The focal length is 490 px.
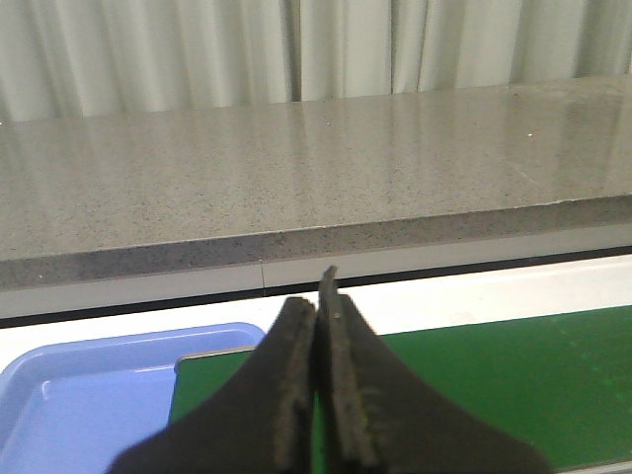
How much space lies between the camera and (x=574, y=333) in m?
0.44

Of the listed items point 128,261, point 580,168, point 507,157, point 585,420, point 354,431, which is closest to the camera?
point 354,431

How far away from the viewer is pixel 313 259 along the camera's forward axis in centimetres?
60.3

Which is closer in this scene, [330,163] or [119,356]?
[119,356]

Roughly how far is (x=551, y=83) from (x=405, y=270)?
31.77 inches

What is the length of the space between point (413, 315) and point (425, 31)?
2.476 feet

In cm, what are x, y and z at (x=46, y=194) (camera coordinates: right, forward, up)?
(-38.1, 69.4, 3.3)

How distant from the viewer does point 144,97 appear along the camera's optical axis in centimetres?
107.6

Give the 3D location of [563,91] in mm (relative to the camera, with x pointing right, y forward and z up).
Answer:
(555, 1105, 283)

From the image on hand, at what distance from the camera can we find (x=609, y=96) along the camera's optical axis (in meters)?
1.06

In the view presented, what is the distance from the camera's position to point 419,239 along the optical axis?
1.993 feet

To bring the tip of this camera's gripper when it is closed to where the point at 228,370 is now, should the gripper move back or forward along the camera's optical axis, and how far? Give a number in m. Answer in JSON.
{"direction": "forward", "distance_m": 0.294}

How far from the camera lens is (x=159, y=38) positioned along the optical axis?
1023 millimetres

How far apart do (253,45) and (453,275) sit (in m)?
0.70

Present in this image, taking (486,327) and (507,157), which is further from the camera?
(507,157)

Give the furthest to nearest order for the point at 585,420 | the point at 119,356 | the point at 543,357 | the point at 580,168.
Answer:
the point at 580,168
the point at 119,356
the point at 543,357
the point at 585,420

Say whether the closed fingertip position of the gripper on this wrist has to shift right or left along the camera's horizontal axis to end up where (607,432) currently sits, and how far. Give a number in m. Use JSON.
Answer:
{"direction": "right", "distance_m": 0.205}

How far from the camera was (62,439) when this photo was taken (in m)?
0.44

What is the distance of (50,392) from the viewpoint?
1.588 ft

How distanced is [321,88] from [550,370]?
2.836 feet

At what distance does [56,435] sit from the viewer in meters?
0.44

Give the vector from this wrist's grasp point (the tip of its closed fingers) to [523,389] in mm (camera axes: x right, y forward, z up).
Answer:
(162, 267, -101)

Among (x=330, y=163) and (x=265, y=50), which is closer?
(x=330, y=163)

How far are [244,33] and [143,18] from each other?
20.5 centimetres

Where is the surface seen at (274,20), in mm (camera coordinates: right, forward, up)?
(-90, 1032, 416)

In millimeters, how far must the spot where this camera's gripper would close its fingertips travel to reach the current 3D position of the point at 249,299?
506

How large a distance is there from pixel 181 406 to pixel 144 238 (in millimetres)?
245
